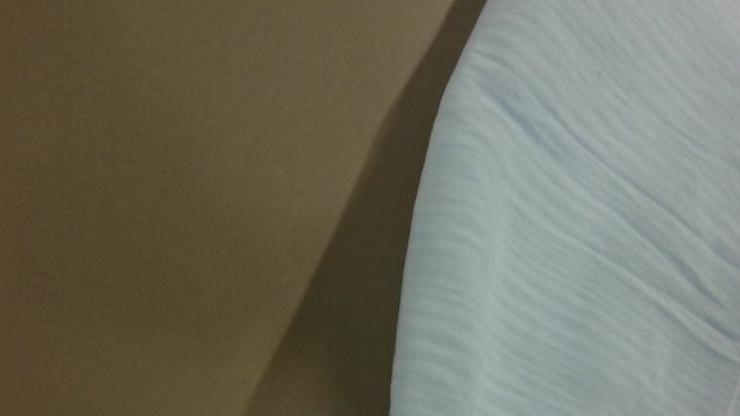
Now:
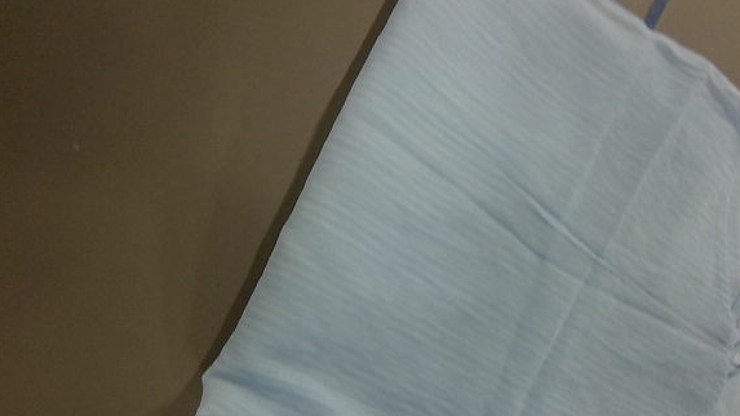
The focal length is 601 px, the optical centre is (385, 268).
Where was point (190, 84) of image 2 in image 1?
out of view
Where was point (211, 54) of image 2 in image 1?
out of view
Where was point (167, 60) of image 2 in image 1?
out of view
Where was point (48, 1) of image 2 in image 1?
out of view
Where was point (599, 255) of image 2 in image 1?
out of view
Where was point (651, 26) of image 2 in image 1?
out of view
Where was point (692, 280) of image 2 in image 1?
out of view
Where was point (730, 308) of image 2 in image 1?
out of view
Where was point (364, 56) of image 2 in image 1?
out of view
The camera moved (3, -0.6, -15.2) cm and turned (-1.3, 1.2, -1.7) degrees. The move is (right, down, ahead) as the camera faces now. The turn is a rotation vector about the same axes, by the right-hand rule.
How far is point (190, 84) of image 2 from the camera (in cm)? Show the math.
Match in image 1: out of view, so can't triangulate
Estimated depth ≈ 31.3 cm
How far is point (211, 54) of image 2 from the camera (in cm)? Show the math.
Match in image 1: out of view, so can't triangulate
Estimated depth ≈ 31.6 cm
